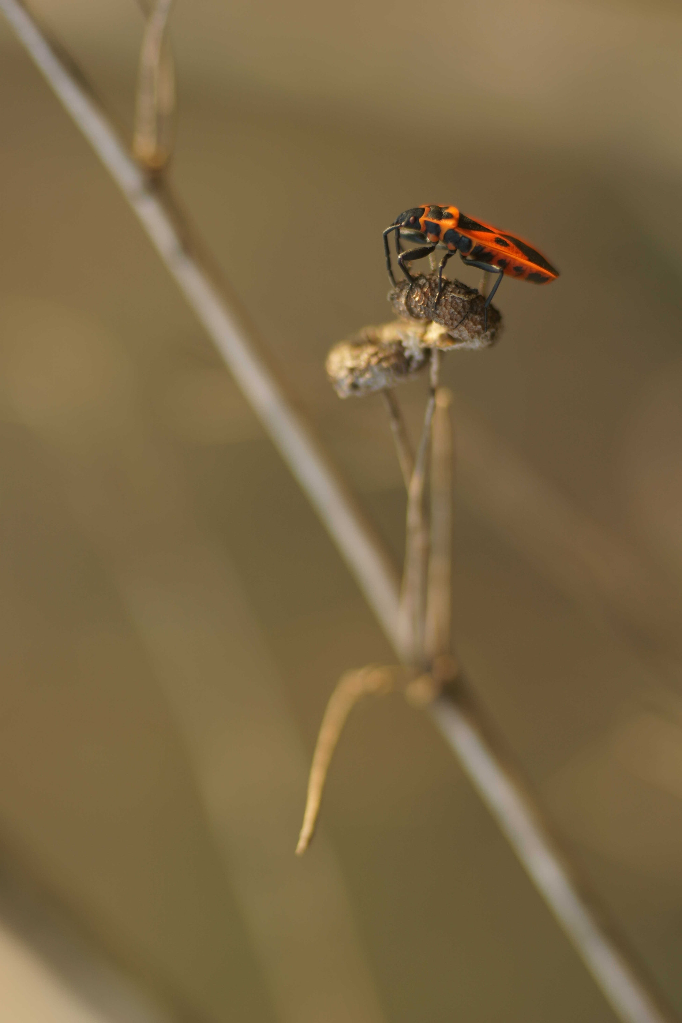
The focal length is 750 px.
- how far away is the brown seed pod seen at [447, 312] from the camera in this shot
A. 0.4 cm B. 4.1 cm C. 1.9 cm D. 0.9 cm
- B. 4.1 cm
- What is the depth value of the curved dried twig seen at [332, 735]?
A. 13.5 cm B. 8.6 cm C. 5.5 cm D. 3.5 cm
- C. 5.5 cm
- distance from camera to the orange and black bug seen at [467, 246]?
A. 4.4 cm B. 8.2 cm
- A. 4.4 cm
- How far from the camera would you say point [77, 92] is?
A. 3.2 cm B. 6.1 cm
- B. 6.1 cm
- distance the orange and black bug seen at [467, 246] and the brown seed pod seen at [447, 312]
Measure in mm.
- 6 mm
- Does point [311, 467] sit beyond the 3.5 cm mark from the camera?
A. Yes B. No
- A. Yes
